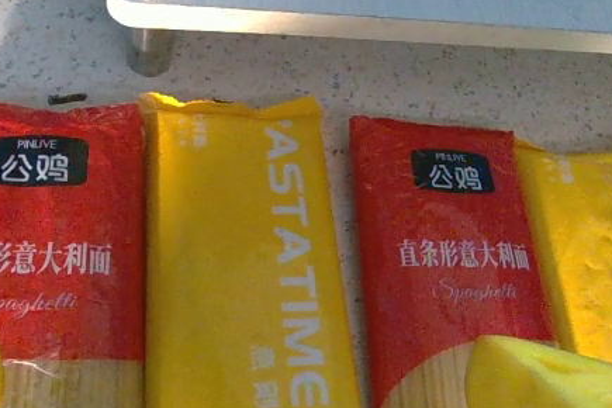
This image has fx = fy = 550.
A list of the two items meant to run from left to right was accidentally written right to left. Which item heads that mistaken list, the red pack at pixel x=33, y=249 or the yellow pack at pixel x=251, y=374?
The yellow pack
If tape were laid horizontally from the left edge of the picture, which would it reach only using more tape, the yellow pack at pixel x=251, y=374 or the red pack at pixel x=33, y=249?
The yellow pack
